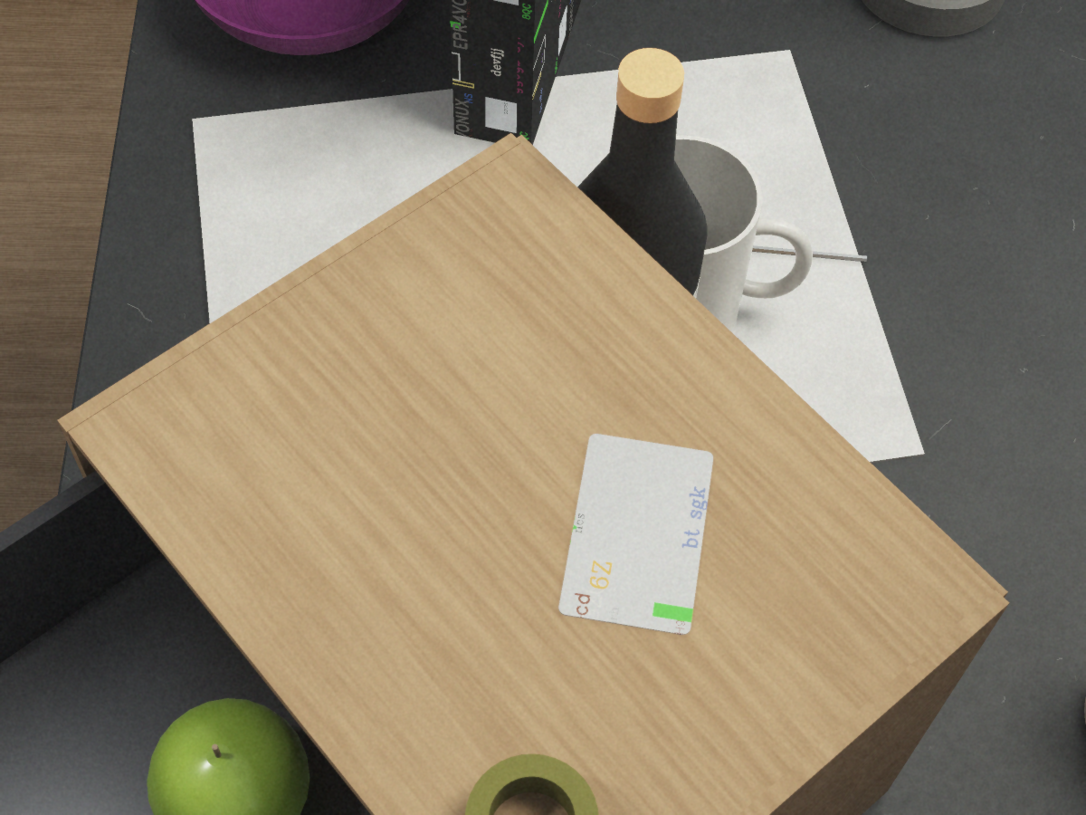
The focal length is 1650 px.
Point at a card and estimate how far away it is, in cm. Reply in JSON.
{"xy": [637, 534], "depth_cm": 68.9}
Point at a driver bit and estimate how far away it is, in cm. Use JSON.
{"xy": [815, 254], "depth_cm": 106.7}
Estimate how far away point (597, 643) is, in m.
0.66
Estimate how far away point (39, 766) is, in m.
0.75
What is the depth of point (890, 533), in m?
0.69
